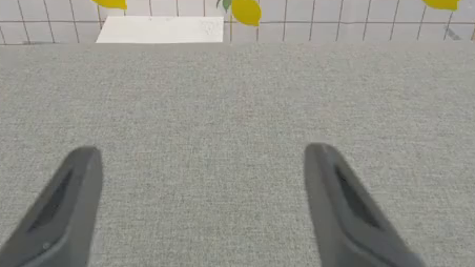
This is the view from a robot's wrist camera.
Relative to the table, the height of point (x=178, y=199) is 0.0 centimeters.
